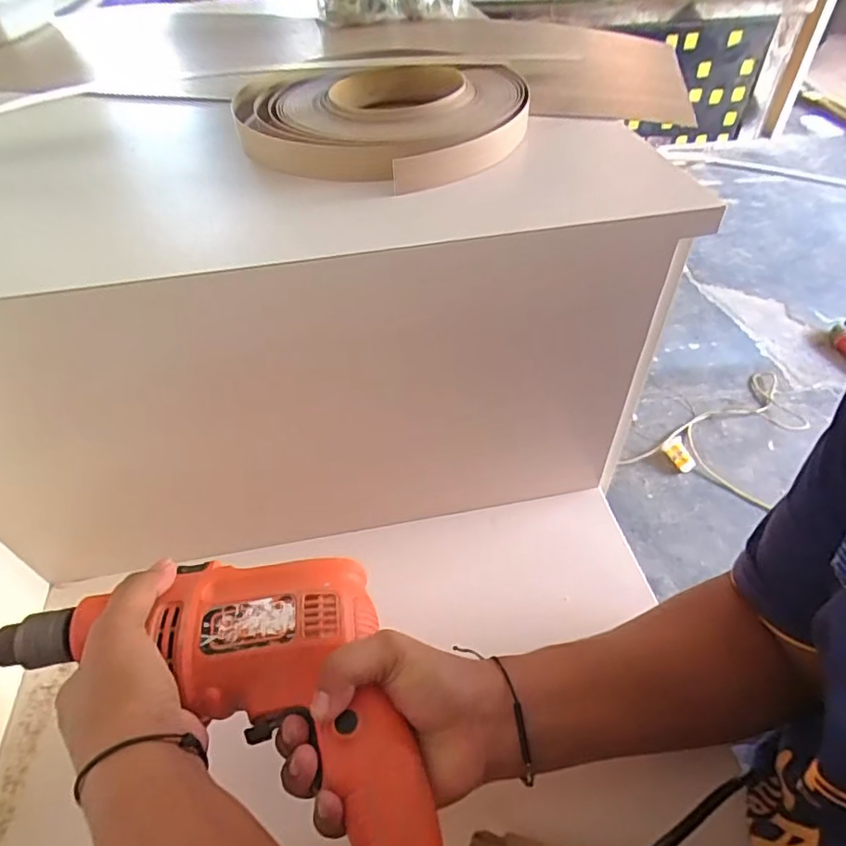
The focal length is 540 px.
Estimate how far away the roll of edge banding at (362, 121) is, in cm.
42.2
